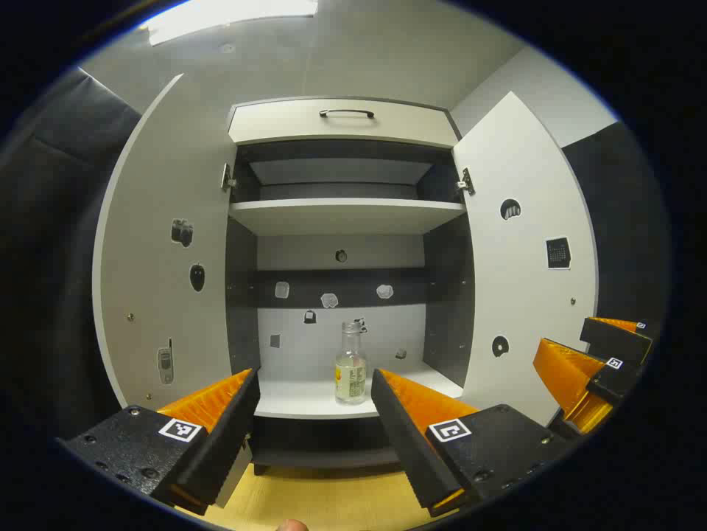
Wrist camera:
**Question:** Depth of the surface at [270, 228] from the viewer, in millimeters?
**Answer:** 540 mm

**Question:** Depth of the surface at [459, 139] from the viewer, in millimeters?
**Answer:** 428 mm

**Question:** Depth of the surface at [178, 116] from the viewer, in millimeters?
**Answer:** 165 mm

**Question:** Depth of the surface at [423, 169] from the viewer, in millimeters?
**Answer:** 552 mm

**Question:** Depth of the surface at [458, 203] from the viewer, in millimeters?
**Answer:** 460 mm

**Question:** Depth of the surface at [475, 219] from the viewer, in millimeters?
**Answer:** 397 mm

